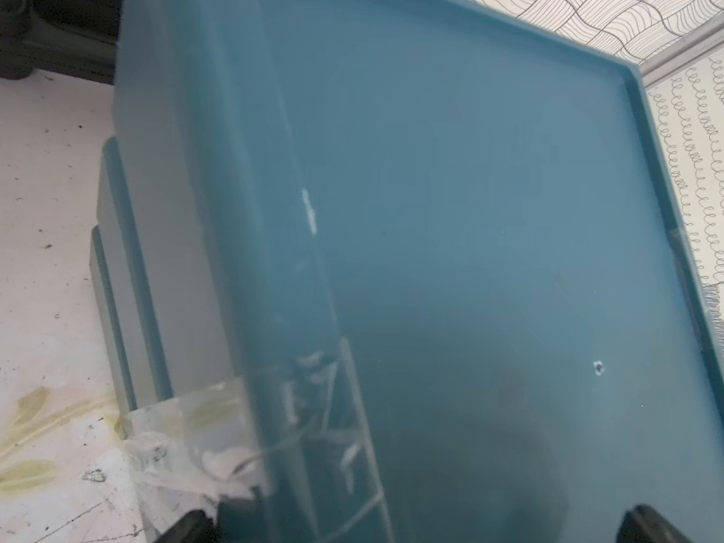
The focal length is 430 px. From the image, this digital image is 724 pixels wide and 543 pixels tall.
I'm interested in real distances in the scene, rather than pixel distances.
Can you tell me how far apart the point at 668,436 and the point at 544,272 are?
2.96 inches

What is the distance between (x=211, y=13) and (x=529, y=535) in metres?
0.109

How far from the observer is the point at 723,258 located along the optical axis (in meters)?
0.571

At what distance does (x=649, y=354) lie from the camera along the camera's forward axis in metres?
0.131

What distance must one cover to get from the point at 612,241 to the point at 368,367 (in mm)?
105

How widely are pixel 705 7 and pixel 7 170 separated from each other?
2.593ft

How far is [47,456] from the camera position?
0.229m

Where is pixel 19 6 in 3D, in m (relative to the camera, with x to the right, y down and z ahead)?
(-0.152, -0.112, 0.222)

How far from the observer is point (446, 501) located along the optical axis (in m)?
0.076

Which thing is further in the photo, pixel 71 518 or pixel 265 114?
pixel 71 518

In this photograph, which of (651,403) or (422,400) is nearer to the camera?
(422,400)

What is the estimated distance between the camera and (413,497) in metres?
0.073

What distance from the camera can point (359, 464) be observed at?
6.5cm

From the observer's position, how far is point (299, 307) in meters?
0.067

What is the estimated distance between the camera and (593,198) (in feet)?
0.438

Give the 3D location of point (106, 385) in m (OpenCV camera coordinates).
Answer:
(-0.134, 0.058, 0.247)

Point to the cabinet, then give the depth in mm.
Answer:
(478, 218), 100 mm

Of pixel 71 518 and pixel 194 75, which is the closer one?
pixel 194 75
